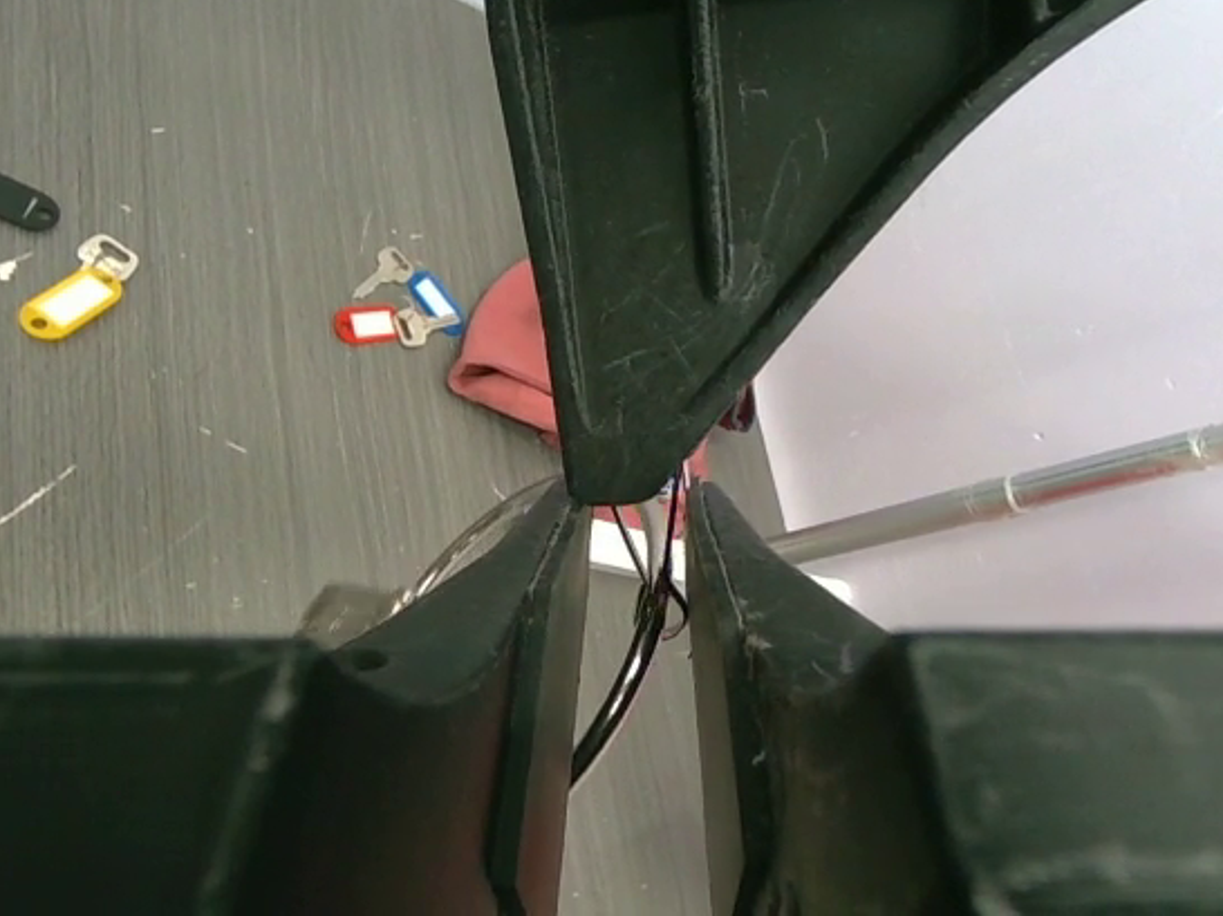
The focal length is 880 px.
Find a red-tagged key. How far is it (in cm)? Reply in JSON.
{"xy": [361, 323], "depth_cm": 52.9}
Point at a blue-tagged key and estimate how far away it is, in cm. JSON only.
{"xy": [426, 290], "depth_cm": 57.8}
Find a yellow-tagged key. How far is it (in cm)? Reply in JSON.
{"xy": [79, 298], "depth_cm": 40.8}
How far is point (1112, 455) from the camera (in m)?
0.486
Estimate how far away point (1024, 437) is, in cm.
70.6
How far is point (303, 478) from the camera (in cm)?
46.9
